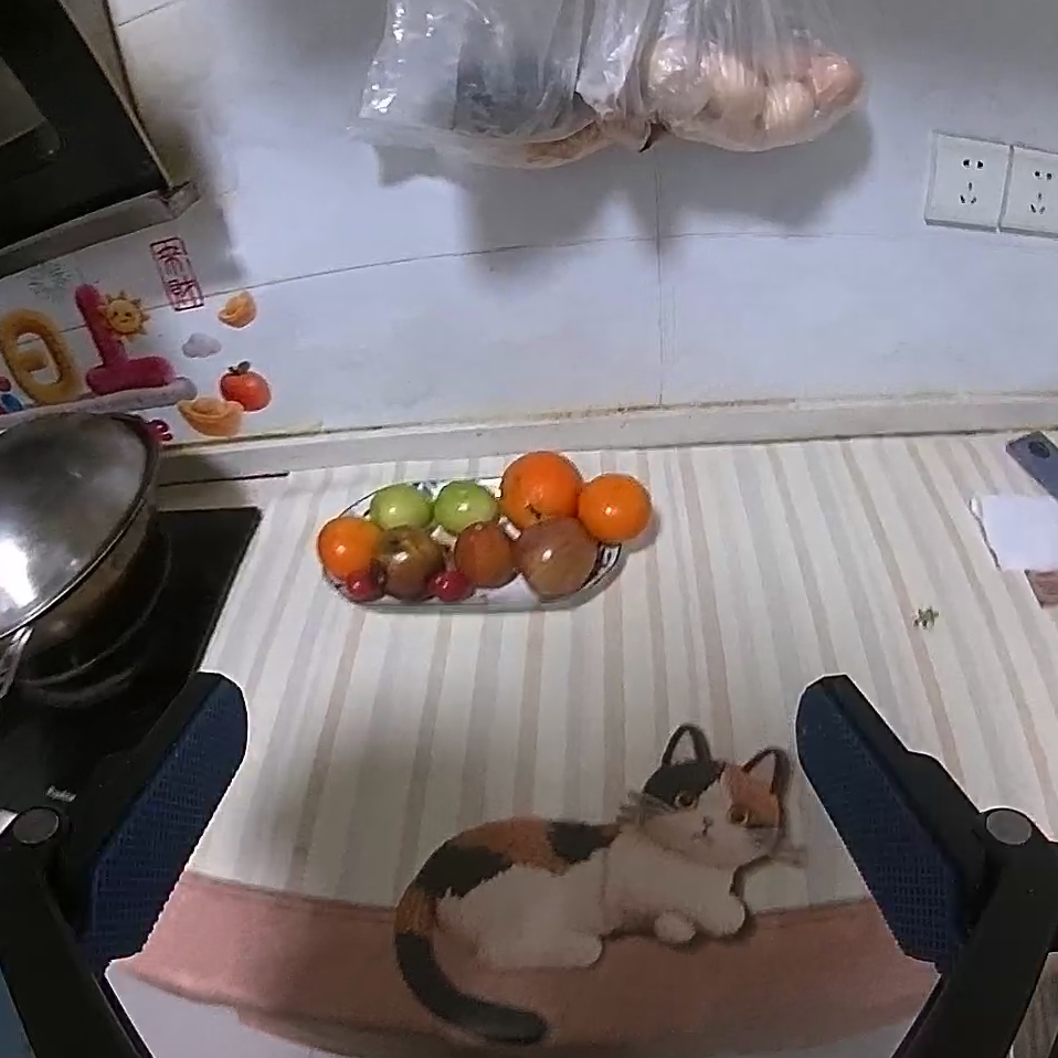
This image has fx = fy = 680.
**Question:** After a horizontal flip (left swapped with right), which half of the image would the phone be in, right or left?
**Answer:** left

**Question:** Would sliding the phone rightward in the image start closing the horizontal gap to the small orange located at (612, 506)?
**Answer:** no

